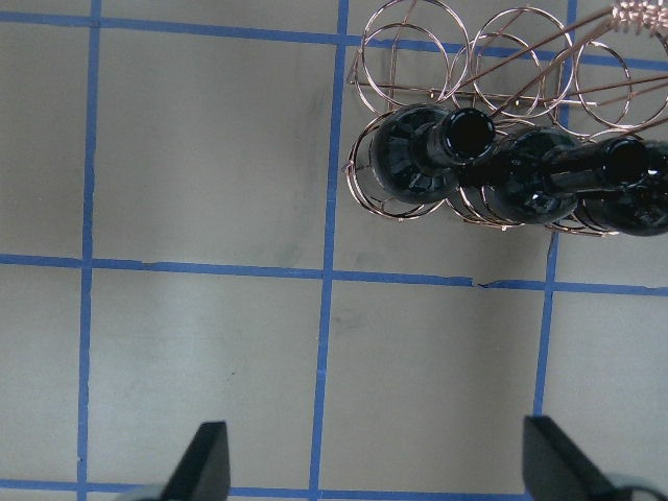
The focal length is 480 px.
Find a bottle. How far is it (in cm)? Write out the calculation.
Pixel: (423, 143)
Edge pixels: (426, 202), (436, 106)
Apparent size = √((436 − 426)² + (202 − 106)²) = 97 px
Real size ≈ 7.0 cm
Distance = focal length × real size / apparent size = 480 × 7.0 / 97 = 34.6 cm
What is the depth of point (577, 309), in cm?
52.2
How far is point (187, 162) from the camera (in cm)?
48.8
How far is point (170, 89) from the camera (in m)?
0.481
